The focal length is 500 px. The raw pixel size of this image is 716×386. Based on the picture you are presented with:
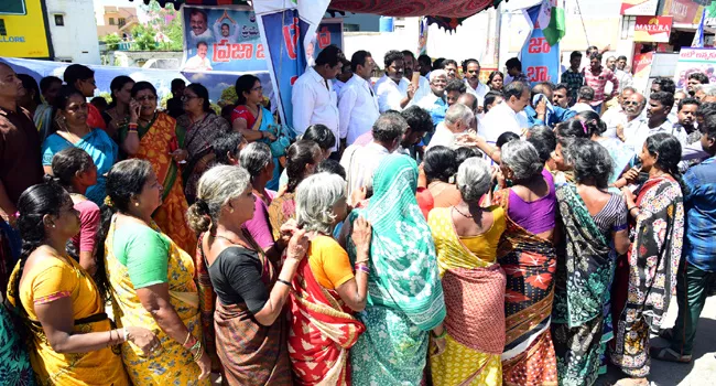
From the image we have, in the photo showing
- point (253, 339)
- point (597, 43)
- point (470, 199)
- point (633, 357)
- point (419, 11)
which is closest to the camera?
point (253, 339)

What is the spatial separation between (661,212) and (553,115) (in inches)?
132

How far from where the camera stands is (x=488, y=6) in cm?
681

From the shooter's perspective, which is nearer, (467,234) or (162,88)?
(467,234)

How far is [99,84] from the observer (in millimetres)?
6023

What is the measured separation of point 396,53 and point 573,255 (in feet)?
13.7

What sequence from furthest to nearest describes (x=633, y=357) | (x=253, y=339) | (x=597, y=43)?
(x=597, y=43) > (x=633, y=357) > (x=253, y=339)

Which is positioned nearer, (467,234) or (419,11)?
(467,234)

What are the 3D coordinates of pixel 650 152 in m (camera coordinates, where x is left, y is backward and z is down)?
(-1.71, -2.93, -0.24)

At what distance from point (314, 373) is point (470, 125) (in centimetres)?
314

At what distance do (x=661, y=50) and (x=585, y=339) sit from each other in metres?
21.3

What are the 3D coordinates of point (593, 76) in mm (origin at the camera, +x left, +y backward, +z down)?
(-3837, -8172, -1896)

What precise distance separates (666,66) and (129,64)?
59.4ft

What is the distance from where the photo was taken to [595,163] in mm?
2594

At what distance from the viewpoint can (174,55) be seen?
59.2 feet

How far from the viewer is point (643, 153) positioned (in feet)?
9.80

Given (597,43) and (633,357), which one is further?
(597,43)

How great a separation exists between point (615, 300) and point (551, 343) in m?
0.64

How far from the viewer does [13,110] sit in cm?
314

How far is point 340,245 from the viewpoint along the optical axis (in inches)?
85.5

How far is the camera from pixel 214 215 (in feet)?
6.39

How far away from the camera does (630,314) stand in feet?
9.68

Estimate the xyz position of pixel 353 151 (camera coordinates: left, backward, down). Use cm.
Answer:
(3, -351, -29)
